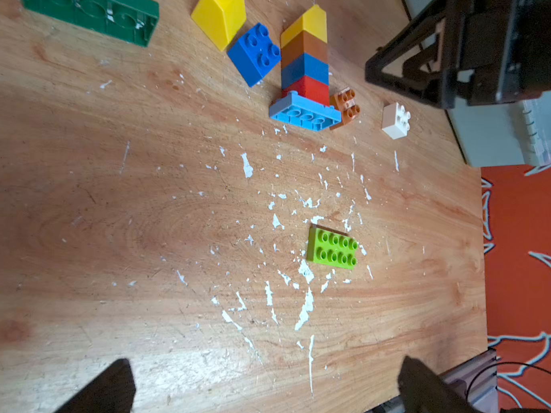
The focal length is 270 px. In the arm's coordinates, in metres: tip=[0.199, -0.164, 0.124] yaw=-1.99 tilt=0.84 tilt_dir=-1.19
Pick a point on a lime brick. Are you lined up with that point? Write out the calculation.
Lime brick: at (330, 247)
Spot straight below the gripper: (164, 311)
Gap right in the picture ≈ 0.159 m
Gap up in the picture ≈ 0.039 m
Picture right, in the arm's axes = (cos(yaw), sin(yaw)) = (cos(-1.99), sin(-1.99)) = (-0.407, -0.913)
Picture up, in the arm's axes = (-sin(yaw), cos(yaw)) = (0.913, -0.407)
Move = gap right · picture right + gap up · picture up = 0.159 · (-0.407, -0.913) + 0.039 · (0.913, -0.407) = (-0.029, -0.161) m
Goal = tip + move = (0.199, -0.164) + (-0.029, -0.161) = (0.170, -0.325) m
Distance to move = √((-0.029)² + (-0.161)²) = 0.164 m
Lined up (within 0.02 m)? 0.164 ≥ 0.02, so no
